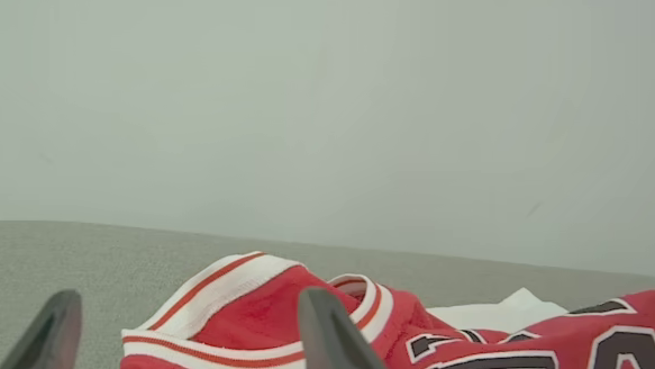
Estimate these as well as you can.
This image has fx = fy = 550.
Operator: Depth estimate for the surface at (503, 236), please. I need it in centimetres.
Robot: 67.8
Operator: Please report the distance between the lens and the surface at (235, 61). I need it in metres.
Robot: 0.579
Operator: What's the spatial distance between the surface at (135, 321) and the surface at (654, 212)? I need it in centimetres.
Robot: 59.9
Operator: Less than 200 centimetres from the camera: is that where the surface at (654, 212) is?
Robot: Yes
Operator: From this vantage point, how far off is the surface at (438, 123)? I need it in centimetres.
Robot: 62.8
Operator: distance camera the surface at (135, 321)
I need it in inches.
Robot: 12.0
